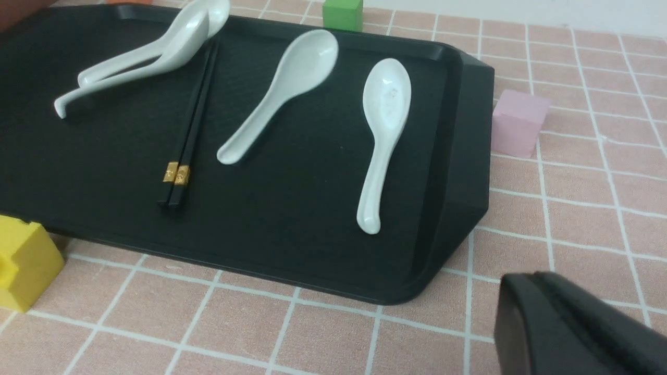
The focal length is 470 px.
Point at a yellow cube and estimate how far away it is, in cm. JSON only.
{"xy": [23, 261], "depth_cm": 25.5}
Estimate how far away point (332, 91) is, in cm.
41.3
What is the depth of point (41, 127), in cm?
37.3
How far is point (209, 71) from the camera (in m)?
0.423
